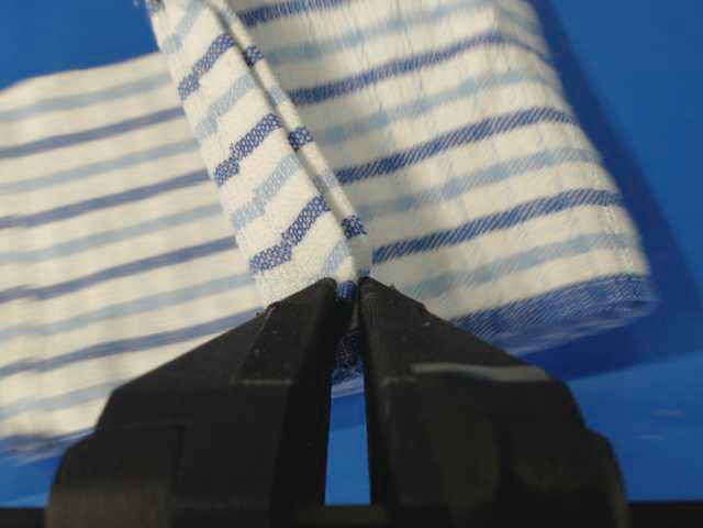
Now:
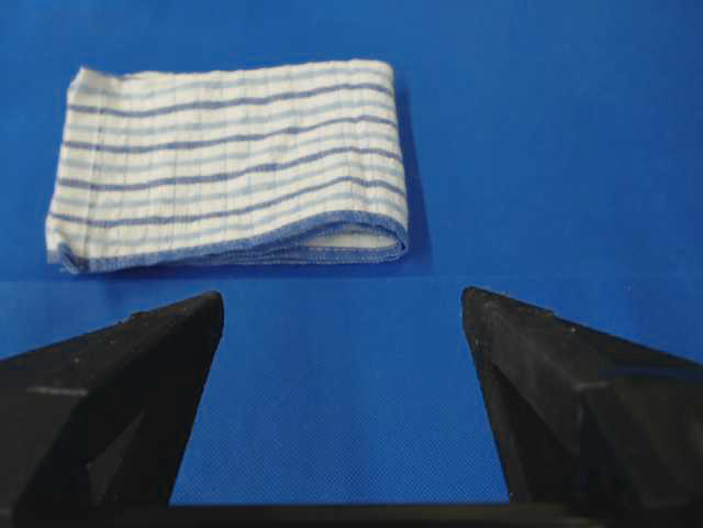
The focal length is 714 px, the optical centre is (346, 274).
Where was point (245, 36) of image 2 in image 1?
out of view
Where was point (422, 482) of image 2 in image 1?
out of view
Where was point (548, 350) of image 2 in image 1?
on the gripper
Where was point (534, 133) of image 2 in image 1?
[667, 24]
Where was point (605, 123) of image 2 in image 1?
out of view
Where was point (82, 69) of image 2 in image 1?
out of view
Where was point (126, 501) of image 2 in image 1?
on the gripper
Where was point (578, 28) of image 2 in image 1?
out of view
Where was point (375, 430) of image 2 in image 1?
out of view
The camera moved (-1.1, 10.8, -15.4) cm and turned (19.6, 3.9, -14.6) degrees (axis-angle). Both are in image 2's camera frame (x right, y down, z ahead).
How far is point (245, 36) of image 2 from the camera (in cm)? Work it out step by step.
Same point in image 1: out of view, so can't triangulate
Estimated depth ≈ 45.4 cm
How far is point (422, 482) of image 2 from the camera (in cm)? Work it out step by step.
Same point in image 1: out of view, so can't triangulate
Estimated depth ≈ 28.5 cm
